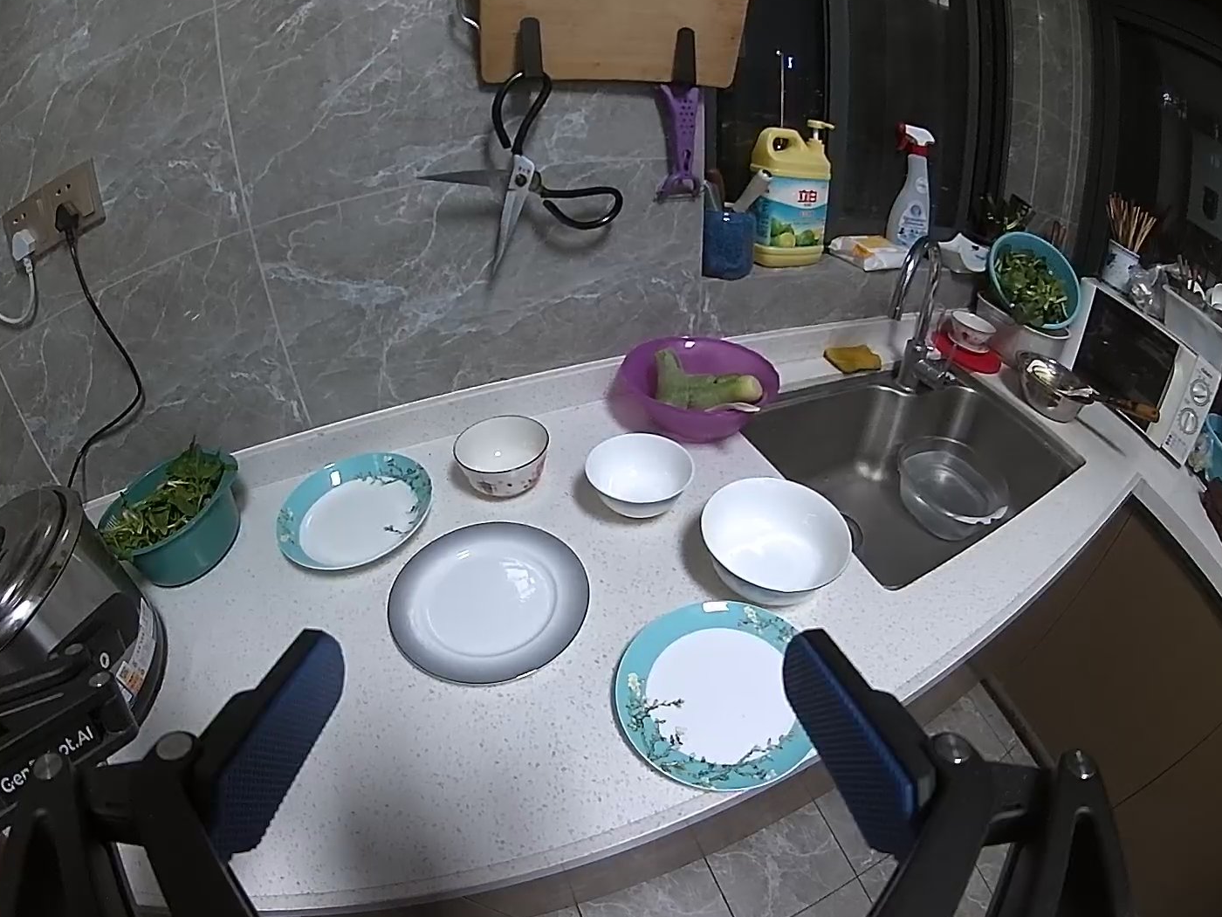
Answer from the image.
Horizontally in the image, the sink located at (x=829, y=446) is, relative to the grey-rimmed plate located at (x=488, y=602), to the right.
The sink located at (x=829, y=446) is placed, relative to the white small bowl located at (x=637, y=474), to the right in this shot.
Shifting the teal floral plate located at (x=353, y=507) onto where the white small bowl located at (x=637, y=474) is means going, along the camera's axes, 0.37 meters to the right, 0.04 meters up and 0.03 meters forward.
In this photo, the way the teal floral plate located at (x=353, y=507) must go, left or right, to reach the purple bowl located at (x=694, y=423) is right.
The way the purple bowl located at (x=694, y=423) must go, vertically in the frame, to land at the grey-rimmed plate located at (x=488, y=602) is down.
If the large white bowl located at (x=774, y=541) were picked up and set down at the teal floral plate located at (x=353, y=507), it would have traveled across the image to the left.
